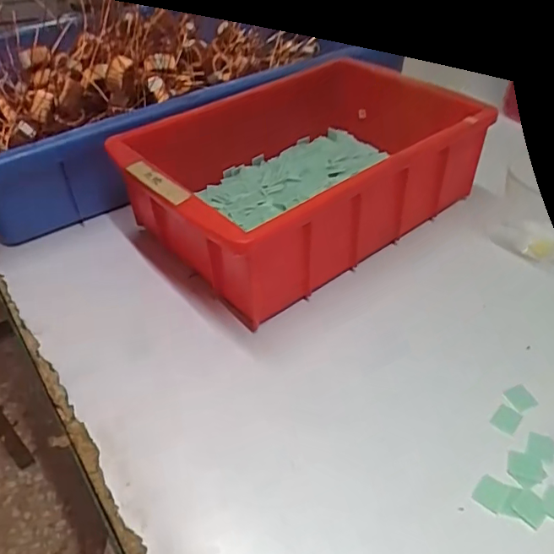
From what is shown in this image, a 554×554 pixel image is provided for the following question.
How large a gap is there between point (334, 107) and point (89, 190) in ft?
0.62

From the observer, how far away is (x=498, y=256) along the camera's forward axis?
11.97 inches

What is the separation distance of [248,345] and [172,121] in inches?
5.49

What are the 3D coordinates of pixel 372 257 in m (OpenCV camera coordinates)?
(0.056, -0.011, 0.308)

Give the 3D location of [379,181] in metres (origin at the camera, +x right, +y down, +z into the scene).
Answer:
(0.052, -0.049, 0.266)

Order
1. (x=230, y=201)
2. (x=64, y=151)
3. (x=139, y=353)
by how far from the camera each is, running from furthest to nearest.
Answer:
(x=230, y=201) → (x=64, y=151) → (x=139, y=353)

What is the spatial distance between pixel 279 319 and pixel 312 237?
0.05 m

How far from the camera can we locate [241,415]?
24.9cm

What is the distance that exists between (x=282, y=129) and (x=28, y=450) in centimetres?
93.1

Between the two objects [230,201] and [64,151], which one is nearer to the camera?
[64,151]

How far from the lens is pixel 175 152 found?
31.6cm

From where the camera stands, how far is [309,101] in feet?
1.21

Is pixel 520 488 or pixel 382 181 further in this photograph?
pixel 382 181

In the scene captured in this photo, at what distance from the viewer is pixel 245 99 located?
13.09 inches

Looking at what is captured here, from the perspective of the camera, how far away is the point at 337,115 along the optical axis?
400 millimetres

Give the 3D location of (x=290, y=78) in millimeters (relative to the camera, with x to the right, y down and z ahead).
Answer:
(9, -133, 349)

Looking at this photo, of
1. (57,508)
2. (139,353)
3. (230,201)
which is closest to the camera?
(139,353)

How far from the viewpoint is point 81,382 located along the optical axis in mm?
259

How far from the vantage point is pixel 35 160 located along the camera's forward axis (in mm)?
288

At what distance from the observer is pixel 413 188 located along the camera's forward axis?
0.966 ft

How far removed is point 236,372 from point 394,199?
127 millimetres

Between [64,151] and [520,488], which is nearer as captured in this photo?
[520,488]

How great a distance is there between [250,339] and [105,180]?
13.6 cm
